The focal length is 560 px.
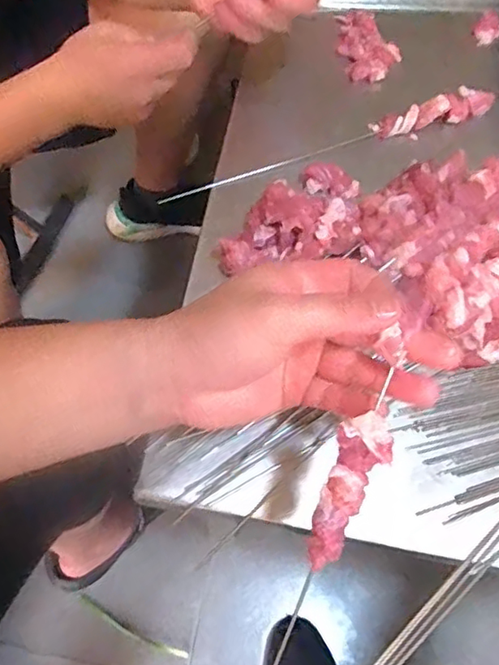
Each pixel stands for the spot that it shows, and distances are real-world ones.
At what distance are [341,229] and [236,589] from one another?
64.5 cm

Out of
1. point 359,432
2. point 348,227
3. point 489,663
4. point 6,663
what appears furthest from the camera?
point 489,663

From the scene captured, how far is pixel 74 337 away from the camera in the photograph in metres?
0.316

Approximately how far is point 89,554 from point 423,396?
2.090 ft

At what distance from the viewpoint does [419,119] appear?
500mm

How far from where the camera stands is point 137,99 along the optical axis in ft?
1.558

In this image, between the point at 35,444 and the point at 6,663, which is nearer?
the point at 35,444

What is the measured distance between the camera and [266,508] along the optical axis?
36.2 centimetres

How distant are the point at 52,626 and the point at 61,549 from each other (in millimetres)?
132

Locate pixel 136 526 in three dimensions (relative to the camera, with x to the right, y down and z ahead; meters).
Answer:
(-0.163, 0.280, 0.812)

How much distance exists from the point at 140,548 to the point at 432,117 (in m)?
0.706

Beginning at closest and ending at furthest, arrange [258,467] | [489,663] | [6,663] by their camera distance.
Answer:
[258,467]
[6,663]
[489,663]

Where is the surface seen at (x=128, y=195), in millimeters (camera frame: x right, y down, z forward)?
(-222, -251, 1021)

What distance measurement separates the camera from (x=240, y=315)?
285 millimetres

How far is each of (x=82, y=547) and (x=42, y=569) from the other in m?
0.084

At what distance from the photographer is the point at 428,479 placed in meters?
0.378

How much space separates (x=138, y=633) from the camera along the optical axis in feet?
2.707

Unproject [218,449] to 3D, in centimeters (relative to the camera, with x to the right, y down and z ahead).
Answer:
(-2.0, 7.7, 37.3)

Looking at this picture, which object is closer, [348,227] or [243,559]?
[348,227]

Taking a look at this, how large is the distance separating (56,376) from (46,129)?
0.282m

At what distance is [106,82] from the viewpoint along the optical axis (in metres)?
0.458

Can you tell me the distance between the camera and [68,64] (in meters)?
0.450

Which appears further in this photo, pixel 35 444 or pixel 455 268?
pixel 455 268
